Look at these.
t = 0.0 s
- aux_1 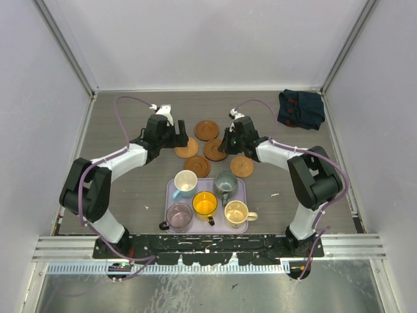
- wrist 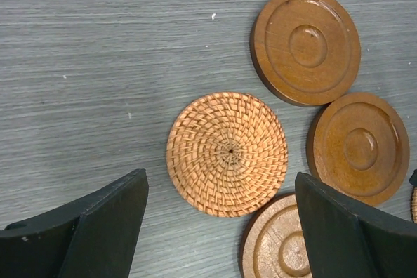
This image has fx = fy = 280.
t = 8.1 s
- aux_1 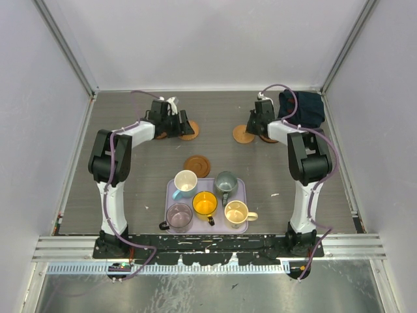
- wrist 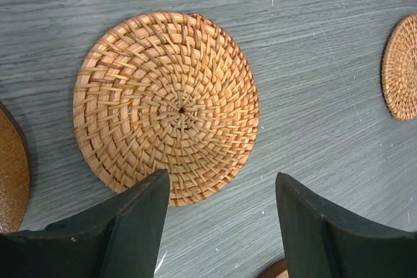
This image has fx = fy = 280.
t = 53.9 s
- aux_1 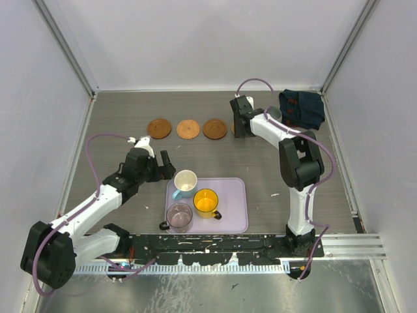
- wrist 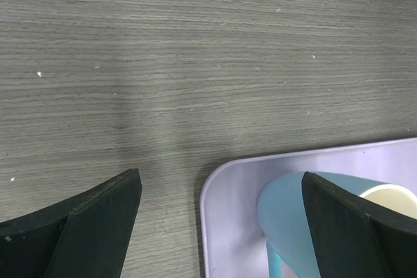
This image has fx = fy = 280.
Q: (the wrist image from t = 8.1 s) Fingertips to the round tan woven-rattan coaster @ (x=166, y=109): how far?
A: 0.046 m
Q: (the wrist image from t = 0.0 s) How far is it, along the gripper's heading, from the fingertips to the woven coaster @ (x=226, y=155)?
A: 0.059 m
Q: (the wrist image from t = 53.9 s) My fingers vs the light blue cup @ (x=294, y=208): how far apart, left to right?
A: right 0.050 m
